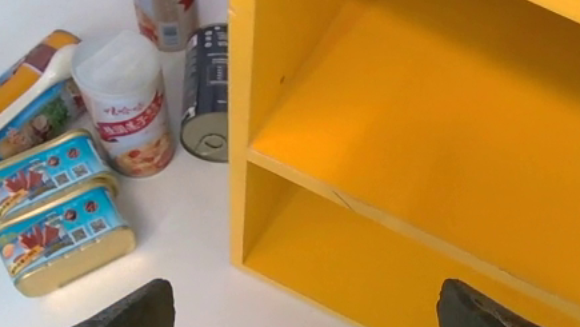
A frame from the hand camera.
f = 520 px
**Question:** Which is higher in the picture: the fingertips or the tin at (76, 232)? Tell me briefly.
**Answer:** In the picture, the tin at (76, 232) appears higher than the fingertips.

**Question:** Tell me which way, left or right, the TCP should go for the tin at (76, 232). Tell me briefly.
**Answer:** Left, as far as I can tell.

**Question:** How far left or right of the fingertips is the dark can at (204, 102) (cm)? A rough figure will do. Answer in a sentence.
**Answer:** It's 9 cm left.

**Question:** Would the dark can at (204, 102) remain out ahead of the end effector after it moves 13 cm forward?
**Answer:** yes

